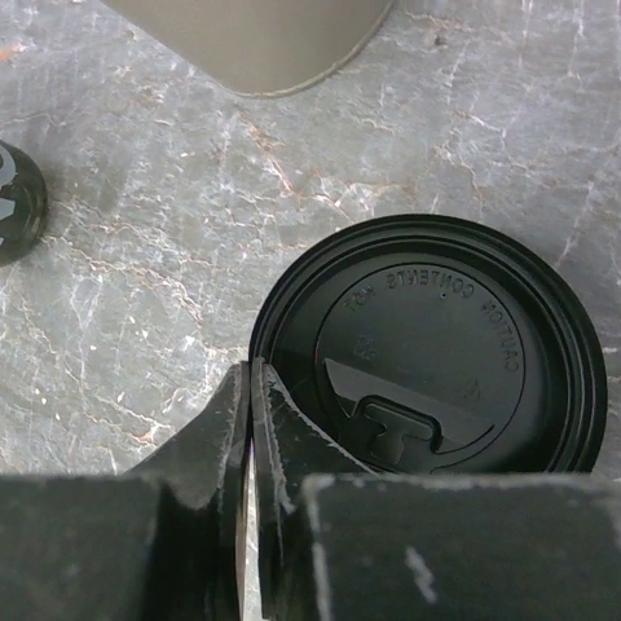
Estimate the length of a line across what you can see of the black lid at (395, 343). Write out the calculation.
Actual span: about 8.7 cm
Edges: (251, 343), (598, 343)
Span in the image = 598 - 251 = 347 px
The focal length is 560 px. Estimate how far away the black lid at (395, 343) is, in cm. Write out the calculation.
Distance from the camera = focal length * actual span / span in the image = 560 * 8.7 / 347 = 14.0 cm
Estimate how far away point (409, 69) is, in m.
0.195
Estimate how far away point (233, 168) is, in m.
0.233
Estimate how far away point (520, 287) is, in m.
0.143
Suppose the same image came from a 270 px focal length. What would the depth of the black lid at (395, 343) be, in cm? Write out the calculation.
Distance from the camera = focal length * actual span / span in the image = 270 * 8.7 / 347 = 6.8 cm
